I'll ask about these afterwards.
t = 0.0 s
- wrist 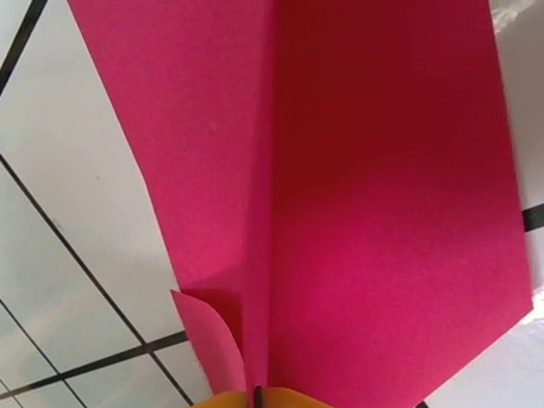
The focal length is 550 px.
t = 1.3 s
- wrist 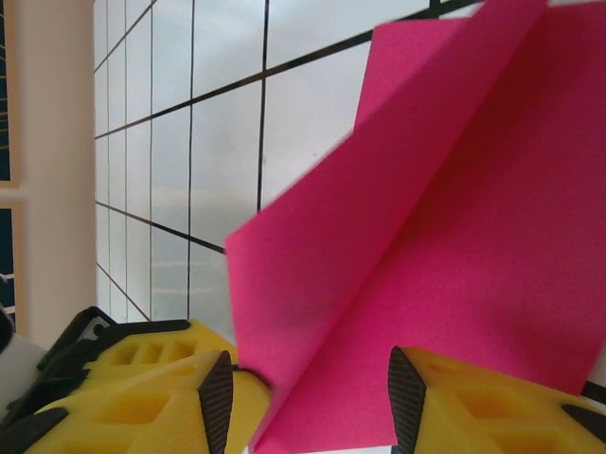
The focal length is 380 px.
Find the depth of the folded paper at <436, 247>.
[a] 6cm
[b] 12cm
[b]
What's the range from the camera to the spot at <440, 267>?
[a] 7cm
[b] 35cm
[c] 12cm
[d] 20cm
[c]
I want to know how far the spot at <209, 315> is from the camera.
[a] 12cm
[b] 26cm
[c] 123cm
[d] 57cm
[b]
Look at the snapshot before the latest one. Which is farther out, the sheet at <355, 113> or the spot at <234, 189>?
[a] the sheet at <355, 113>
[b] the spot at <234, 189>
[b]
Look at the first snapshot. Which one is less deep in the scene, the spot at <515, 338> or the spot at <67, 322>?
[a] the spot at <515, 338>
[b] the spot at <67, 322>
[a]
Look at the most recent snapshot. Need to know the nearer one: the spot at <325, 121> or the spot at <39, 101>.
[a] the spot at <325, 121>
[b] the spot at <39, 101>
[a]
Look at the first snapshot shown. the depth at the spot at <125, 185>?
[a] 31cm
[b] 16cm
[b]
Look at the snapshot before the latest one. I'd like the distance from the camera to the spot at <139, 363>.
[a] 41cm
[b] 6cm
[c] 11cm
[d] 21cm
[d]
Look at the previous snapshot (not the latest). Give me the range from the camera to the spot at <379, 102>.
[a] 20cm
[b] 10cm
[b]
